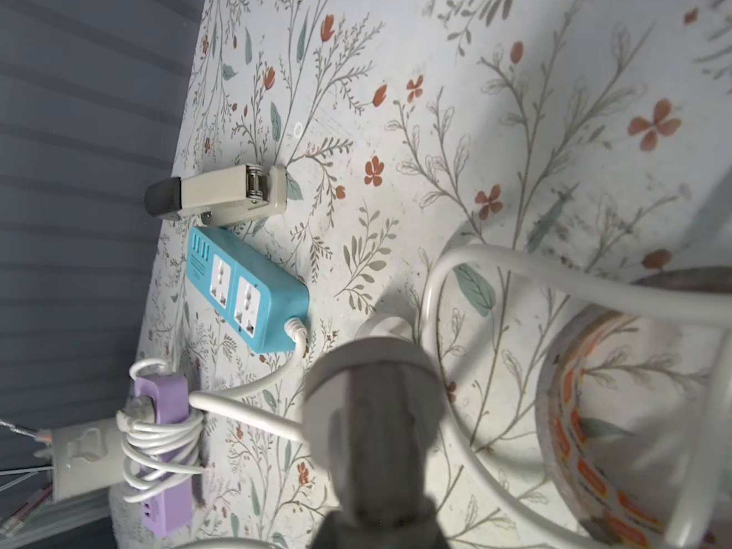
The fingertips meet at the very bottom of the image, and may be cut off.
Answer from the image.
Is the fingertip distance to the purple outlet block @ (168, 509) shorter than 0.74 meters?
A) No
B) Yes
B
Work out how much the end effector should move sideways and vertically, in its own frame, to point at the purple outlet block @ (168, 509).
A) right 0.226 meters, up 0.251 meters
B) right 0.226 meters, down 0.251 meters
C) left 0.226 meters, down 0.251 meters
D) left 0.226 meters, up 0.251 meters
C
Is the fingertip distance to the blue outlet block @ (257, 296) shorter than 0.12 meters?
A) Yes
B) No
B
